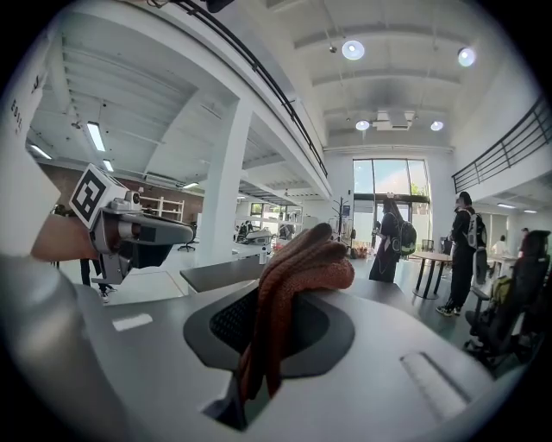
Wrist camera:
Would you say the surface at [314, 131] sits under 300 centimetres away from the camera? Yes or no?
No

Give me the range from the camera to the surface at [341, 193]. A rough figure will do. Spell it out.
Five hundred thirty-seven centimetres

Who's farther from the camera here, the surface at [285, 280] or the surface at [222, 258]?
The surface at [222, 258]

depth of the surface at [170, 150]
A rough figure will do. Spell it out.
Two hundred forty centimetres

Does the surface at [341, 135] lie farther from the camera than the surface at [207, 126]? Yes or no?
Yes

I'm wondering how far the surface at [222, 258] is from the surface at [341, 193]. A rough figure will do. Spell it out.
Five hundred sixty-five centimetres

